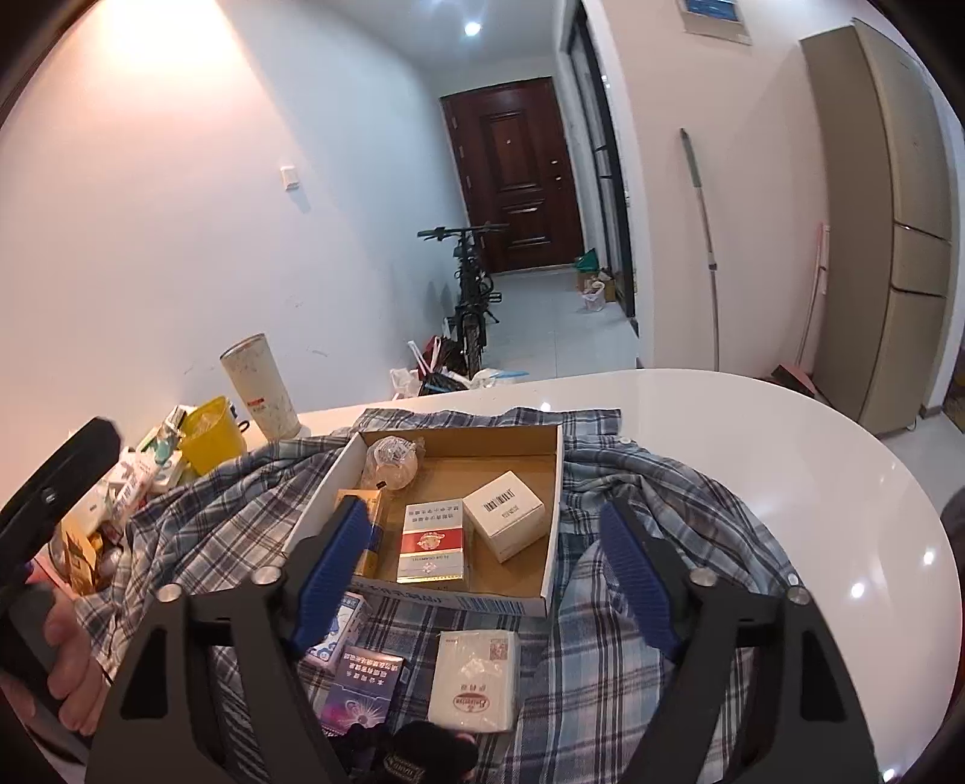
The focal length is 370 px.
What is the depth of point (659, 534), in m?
0.26
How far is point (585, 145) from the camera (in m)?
2.48
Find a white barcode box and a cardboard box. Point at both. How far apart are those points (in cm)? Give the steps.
White barcode box: at (504, 510), depth ≈ 28.4 cm
Cardboard box: at (464, 458), depth ≈ 40.8 cm
Offset across the image ≈ 4.4 cm
Depth offset = 40.8 − 28.4 = 12.4 cm
Distance = √(offset across the image² + depth offset²) = √(4.4² + 12.4²) = 13.2 cm
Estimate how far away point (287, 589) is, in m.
0.07
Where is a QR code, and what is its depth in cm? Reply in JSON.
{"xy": [497, 646], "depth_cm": 20.8}
